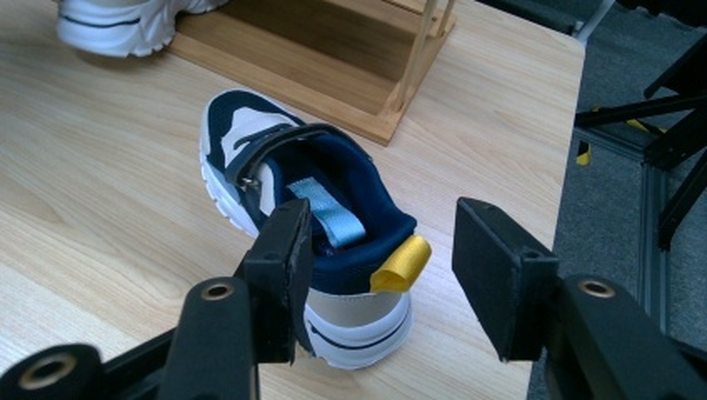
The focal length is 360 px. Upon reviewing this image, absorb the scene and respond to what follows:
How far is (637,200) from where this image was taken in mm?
1140

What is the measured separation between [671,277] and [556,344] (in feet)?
4.239

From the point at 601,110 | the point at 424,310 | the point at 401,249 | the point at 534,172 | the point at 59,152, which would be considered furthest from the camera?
the point at 601,110

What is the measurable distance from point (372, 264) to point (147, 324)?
0.534 ft

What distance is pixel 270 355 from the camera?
0.249ft

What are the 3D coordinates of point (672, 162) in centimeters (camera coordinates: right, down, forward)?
(105.2, -12.3, 118.3)

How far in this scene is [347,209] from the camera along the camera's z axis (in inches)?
8.84

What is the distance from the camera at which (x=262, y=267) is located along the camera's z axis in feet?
0.238

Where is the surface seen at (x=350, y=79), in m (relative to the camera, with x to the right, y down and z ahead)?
(-0.002, -0.120, 0.361)

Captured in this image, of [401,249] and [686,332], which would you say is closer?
[401,249]

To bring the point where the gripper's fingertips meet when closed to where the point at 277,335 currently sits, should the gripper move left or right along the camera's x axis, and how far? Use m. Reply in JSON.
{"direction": "left", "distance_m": 0.024}

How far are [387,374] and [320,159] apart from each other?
14.8cm

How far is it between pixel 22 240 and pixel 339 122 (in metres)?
0.249

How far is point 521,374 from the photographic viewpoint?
240mm

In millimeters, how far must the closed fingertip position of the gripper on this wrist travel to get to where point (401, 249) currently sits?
45

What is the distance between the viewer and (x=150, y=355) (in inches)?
2.51

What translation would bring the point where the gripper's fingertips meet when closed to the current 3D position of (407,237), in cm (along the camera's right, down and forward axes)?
(1.7, 1.1, 5.7)

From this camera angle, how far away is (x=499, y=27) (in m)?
0.447

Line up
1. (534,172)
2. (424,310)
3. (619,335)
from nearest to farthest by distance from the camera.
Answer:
(619,335) < (424,310) < (534,172)

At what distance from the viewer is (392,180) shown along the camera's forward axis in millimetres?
309

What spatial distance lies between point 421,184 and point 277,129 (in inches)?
5.20

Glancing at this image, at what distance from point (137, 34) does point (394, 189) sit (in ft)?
0.868

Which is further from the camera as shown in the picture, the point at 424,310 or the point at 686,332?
the point at 686,332

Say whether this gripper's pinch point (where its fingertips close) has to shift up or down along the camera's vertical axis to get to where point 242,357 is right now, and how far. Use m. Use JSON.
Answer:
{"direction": "down", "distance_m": 0.017}

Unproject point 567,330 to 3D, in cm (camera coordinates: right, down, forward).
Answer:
(3.8, 2.4, 6.4)

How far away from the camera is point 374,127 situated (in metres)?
0.324

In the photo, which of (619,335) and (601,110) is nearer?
(619,335)
